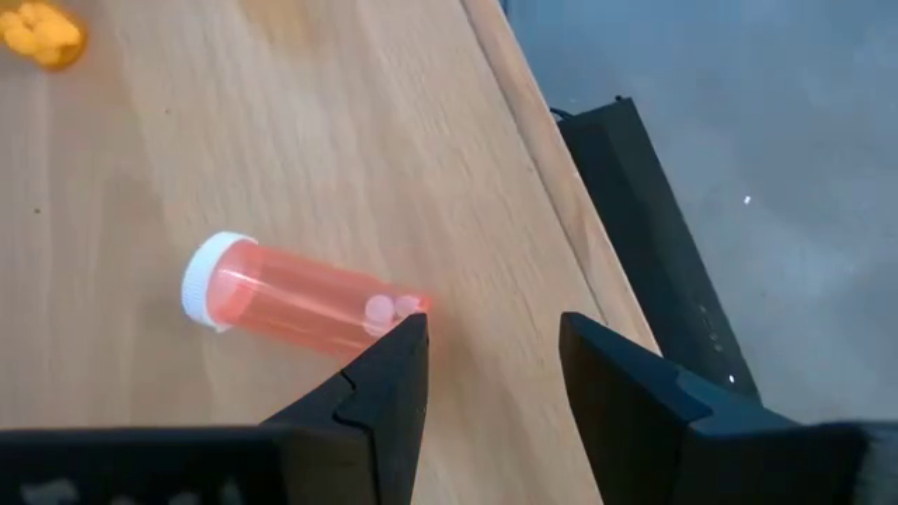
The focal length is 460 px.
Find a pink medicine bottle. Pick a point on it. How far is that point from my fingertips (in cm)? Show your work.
Where the fingertips would meet: pixel (502, 330), depth ≈ 10.9 cm
Pink medicine bottle: pixel (260, 289), depth ≈ 13.5 cm
Forward = object depth - fingertip depth = 13.5 - 10.9 = 2.6 cm
Right of the fingertips ≈ -6.9 cm
Down from the fingertips ≈ -0.8 cm
Distance = √(forward² + right² + down²) = √(2.6² + (-6.9)² + (-0.8)²) = 7.4 cm
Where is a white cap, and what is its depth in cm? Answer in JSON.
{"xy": [206, 257], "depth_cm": 13.0}
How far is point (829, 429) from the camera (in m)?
0.038
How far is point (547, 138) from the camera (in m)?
0.134
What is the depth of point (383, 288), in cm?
13.3
